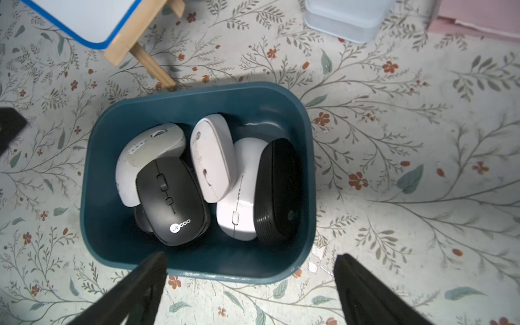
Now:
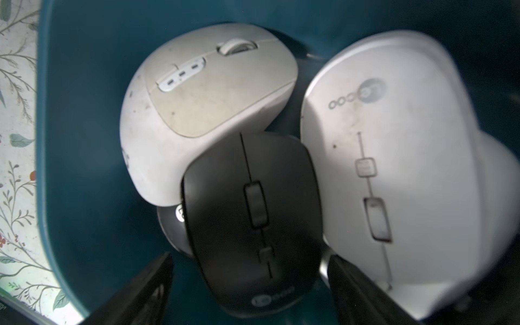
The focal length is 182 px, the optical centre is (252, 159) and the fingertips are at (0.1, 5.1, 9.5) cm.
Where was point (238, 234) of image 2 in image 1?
[157, 195]
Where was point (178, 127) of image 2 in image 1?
[135, 164]
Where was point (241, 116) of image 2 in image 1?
[158, 155]
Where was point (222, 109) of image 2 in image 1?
[151, 154]
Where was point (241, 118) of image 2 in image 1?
[157, 155]
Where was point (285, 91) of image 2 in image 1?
[176, 143]
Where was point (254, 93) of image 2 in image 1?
[163, 146]
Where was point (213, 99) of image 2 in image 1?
[147, 152]
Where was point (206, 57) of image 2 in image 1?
[146, 139]
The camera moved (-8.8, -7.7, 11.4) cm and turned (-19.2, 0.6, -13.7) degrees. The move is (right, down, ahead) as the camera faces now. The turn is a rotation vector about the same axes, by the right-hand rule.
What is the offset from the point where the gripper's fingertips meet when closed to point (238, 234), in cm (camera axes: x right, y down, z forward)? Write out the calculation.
Same point in image 1: (157, 195)
Lens distortion: small
Corrected for the turn = (157, 195) rotated by (19.2, -0.6, 13.7) degrees = (155, 110)
Shift in y = 110 − 234 = -124 px
Pixels from centre = 110 − 159 = -49 px
Depth = (focal length × move down − pixels from centre × move ahead) / shift = (182 × (-7.7) − (-49) × 11.4) / (-124) = (-1401.4 − (-558.6)) / (-124) = -842.8 / (-124) = 6.8 cm
Right of the camera ≈ -0.5 cm
Down from the camera ≈ 2.6 cm
From the fingertips = (right, down, depth) − fingertips = (-0.5, 2.6, 6.8) − (0.1, 5.1, 9.5) = (-0.6, -2.5, -2.7) cm
Between the fingers? no
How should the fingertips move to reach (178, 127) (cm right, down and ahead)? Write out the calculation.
Same point in image 1: (135, 164)
Lens distortion: small
Corrected for the turn = (135, 164) rotated by (19.2, -0.6, 13.7) degrees = (133, 70)
Shift in y = 70 − 127 = -57 px
Pixels from centre = 70 − 159 = -89 px
Depth = (focal length × move down − pixels from centre × move ahead) / shift = (182 × (-7.7) − (-89) × 11.4) / (-57) = (-1401.4 − (-1014.6)) / (-57) = -386.8 / (-57) = 6.8 cm
Right of the camera = (x − centre x) × depth / focal length = (178 − 252) × 6.8 / 182 = -2.8 cm
Down from the camera = (y − centre y) × depth / focal length = (127 − 159) × 6.8 / 182 = -1.2 cm
From the fingertips = (right, down, depth) − fingertips = (-2.8, -1.2, 6.8) − (0.1, 5.1, 9.5) = (-2.9, -6.3, -2.7) cm
Between the fingers? no
